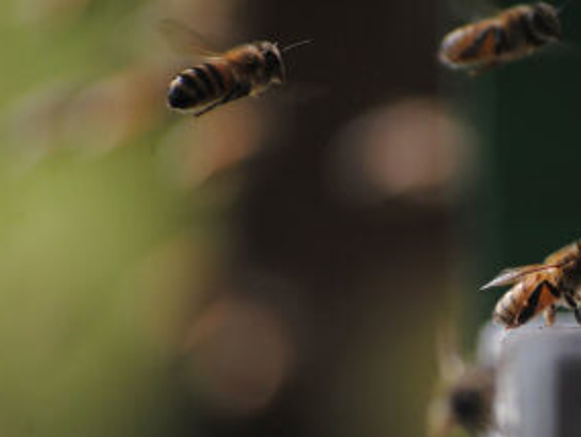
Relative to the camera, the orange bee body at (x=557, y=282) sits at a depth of 6 inches.
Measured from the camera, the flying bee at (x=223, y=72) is 7 inches away.
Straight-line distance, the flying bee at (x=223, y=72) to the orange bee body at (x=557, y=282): 2 inches.
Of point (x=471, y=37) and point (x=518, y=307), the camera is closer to point (x=518, y=307).
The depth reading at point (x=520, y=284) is 6 inches.
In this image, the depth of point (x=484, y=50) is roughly 7 inches.
